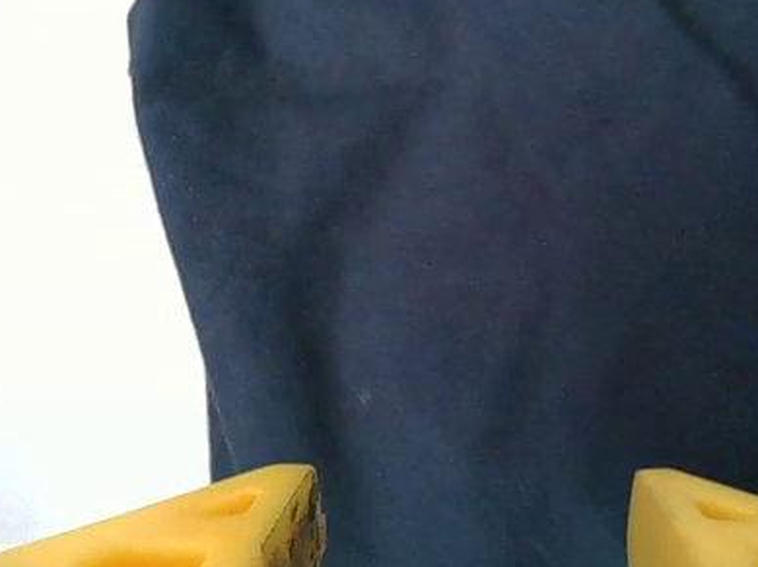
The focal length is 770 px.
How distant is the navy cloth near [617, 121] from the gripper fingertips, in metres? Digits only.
0.07

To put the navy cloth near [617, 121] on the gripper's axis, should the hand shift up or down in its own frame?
up

